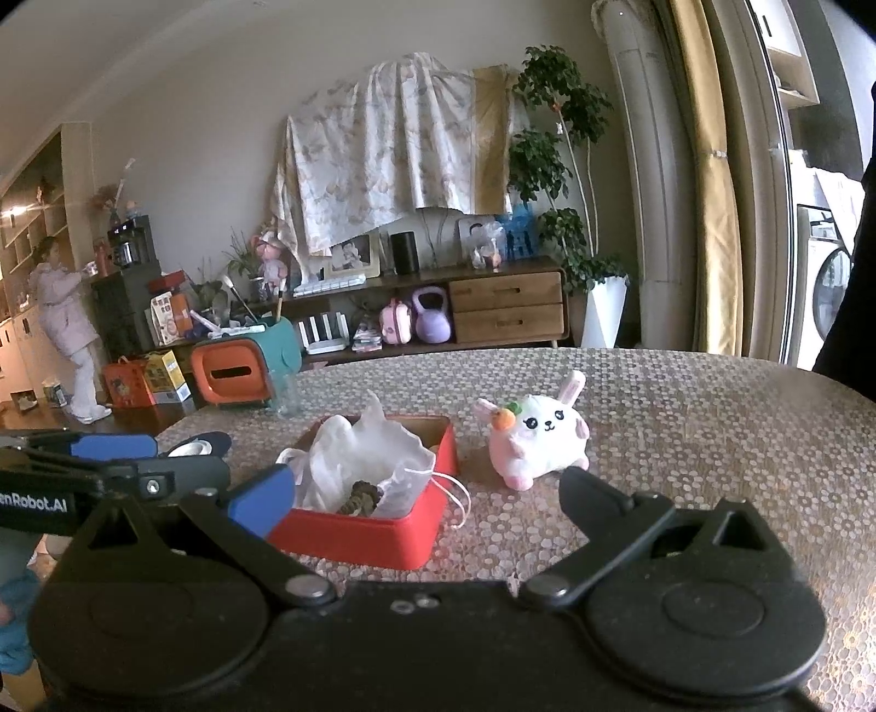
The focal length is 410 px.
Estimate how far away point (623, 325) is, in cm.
191.4
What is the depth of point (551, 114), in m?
1.56
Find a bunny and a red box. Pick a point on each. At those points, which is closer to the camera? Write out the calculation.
Bunny: at (540, 436), depth ≈ 40.8 cm
Red box: at (339, 537), depth ≈ 35.1 cm
Compare the depths: 35.1 < 40.8
Answer: red box
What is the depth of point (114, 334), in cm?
230.3
